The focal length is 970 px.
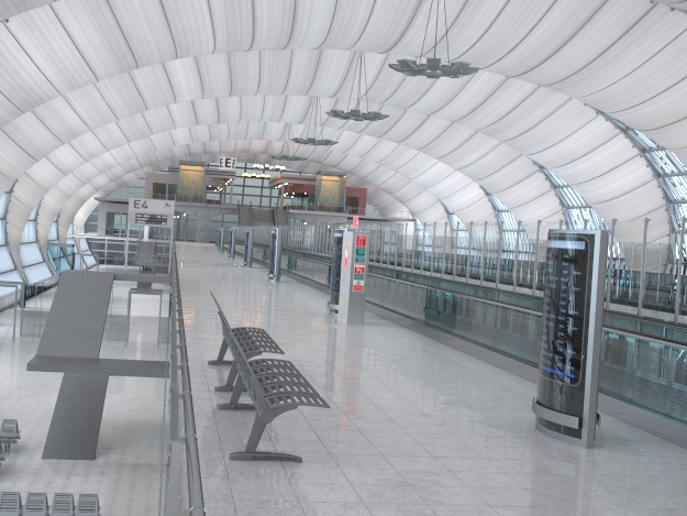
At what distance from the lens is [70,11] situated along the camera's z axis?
42761mm

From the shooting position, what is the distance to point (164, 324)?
174 ft

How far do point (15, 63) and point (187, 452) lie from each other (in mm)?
44334

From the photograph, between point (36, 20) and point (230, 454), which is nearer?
point (230, 454)

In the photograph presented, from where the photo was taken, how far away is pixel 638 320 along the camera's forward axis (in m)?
12.6

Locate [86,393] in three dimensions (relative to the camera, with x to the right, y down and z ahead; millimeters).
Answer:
(-8107, 4258, 30613)

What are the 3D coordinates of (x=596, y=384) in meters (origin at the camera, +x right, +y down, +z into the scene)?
(2.18, 1.09, 8.46)

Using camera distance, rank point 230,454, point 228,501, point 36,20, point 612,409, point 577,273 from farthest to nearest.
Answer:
point 36,20 → point 612,409 → point 577,273 → point 230,454 → point 228,501

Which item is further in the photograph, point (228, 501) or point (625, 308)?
point (625, 308)

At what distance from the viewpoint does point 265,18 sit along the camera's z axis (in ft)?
153

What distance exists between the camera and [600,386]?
1078 cm

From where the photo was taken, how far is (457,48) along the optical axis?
2002 inches

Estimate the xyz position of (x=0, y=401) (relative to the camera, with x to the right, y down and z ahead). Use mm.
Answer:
(-12374, 5153, 34989)

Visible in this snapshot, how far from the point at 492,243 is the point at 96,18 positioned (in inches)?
1181

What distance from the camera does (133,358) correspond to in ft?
160

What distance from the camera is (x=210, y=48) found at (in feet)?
164

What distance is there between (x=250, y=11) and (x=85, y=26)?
7.66 metres

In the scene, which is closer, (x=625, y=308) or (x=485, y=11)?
(x=625, y=308)

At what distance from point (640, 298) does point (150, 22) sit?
1430 inches

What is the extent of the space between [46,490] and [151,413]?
10769 mm

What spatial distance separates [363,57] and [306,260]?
32012 mm

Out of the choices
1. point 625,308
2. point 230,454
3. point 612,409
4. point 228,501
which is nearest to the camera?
point 228,501

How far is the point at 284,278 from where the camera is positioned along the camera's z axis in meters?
36.9
